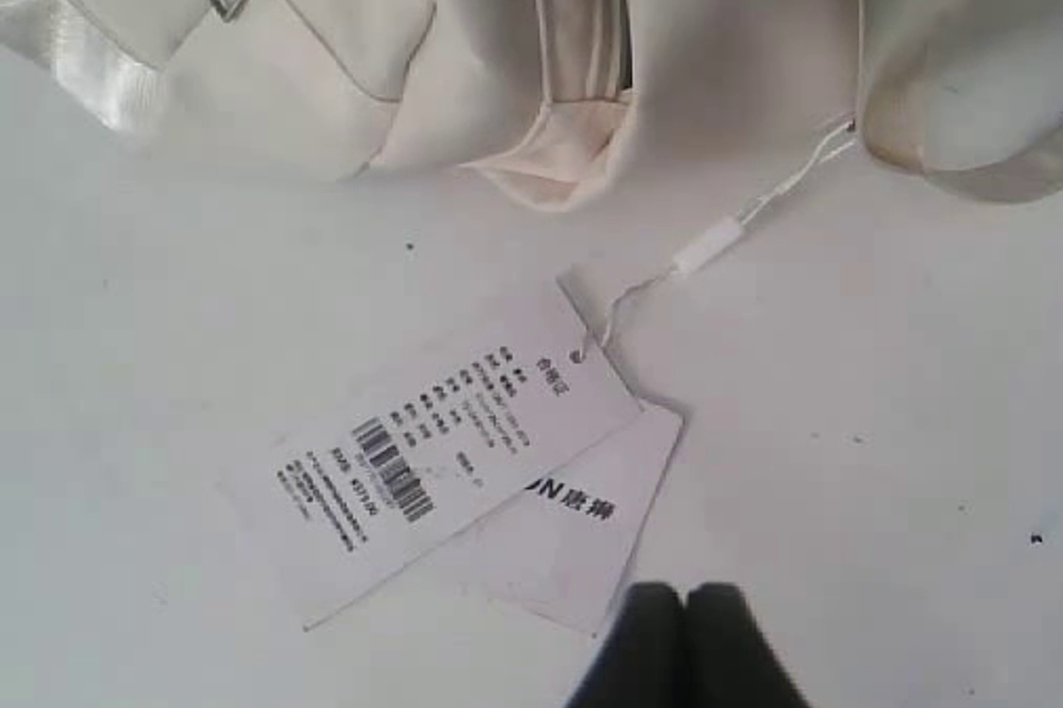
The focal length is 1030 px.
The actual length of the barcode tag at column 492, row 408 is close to 9.6 centimeters.
